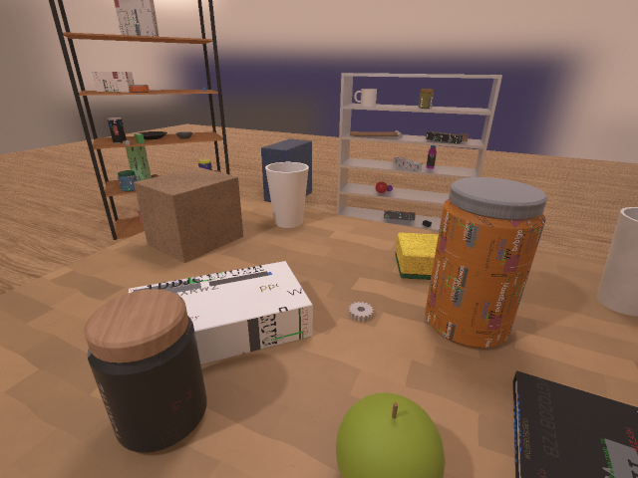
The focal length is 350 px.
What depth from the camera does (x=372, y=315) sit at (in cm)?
37.3

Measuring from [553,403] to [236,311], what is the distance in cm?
26.5

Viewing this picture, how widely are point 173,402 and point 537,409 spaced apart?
10.20 inches

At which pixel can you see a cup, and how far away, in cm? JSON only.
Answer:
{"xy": [287, 192], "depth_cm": 55.2}

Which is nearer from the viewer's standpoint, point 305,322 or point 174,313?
point 174,313

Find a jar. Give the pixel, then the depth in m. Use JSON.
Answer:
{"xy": [147, 368], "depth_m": 0.207}

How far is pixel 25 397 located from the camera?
0.279 meters

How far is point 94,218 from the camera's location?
2189mm

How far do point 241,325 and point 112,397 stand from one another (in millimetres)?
114

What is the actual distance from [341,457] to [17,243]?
2.328 meters

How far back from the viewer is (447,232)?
1.022 feet

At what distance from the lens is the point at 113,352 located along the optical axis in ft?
0.653

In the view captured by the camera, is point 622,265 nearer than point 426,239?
Yes

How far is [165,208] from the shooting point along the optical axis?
0.454 meters

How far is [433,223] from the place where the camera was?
7.015ft

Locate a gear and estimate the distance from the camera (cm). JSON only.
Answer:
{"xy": [361, 312], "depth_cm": 37.2}

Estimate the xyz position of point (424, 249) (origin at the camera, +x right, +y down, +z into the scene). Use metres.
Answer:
(0.133, 0.013, 0.444)

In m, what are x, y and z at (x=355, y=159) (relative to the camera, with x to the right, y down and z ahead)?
(0.230, -0.500, 2.209)

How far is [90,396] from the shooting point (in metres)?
0.280

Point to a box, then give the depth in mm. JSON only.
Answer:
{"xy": [190, 211], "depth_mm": 461}

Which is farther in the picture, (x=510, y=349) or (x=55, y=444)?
(x=510, y=349)
